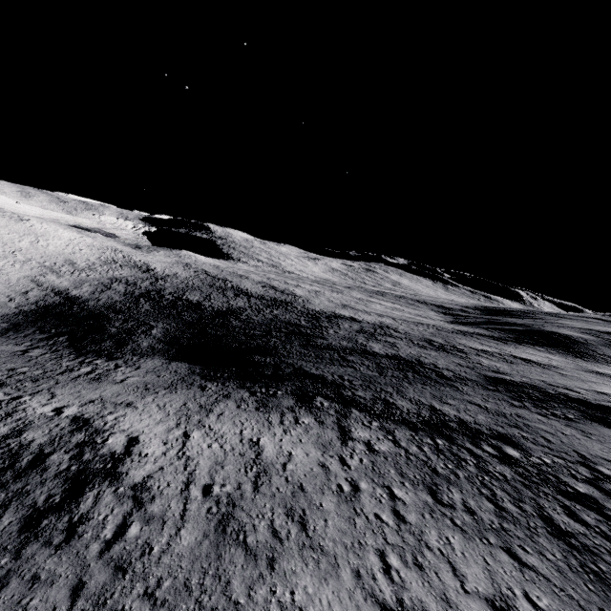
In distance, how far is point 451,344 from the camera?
53.4 meters

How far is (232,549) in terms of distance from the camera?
10.1 meters

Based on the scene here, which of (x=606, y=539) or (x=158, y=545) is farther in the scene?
(x=606, y=539)

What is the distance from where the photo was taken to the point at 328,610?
844cm

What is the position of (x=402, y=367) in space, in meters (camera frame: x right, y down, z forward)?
(11.65, 7.40, 36.72)

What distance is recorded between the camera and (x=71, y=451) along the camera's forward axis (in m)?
15.3

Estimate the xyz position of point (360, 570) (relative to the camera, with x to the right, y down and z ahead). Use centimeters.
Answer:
(176, 852, 982)

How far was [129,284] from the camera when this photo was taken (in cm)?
7406

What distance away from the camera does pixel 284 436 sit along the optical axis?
18578 millimetres

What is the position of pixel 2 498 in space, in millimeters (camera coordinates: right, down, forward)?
(-11395, 7267, 11484)

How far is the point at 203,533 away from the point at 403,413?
55.6ft

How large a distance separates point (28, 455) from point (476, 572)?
19.5 m

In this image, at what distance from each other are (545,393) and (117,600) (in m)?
36.6

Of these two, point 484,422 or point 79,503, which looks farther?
point 484,422

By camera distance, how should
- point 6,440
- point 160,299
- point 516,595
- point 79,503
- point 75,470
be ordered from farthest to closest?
point 160,299, point 6,440, point 75,470, point 79,503, point 516,595

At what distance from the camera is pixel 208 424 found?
1977 cm

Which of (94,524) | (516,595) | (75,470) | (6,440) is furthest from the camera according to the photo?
(6,440)

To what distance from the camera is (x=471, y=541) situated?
37.9ft

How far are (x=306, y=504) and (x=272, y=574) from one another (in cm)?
347

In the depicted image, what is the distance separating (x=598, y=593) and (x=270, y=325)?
49.5 metres

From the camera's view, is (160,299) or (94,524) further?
(160,299)

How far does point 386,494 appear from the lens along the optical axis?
45.4 feet

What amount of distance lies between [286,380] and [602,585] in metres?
23.1
